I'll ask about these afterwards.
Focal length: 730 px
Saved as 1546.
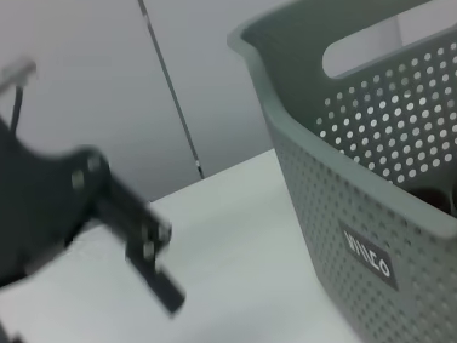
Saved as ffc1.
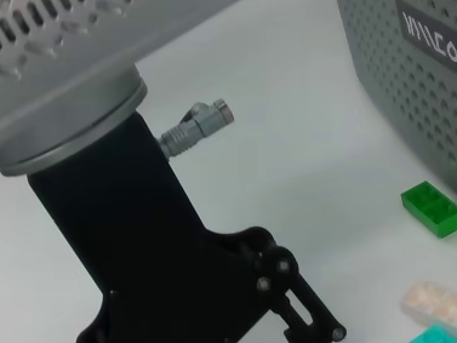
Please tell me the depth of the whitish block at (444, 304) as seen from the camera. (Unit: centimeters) Approximately 33.1 cm.
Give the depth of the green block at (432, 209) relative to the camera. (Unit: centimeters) Its depth is about 37.3 cm.
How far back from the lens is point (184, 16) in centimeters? 17.9 cm.
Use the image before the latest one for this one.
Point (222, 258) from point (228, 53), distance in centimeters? Straight line: 28.2 cm.
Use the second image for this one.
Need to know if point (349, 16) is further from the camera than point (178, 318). Yes.
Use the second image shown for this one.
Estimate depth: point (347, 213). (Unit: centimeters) 40.7 cm or so.
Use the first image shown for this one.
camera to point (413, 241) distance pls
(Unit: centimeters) It's roughly 30.9 cm from the lens.
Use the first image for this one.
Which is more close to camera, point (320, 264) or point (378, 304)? Point (378, 304), it seems.
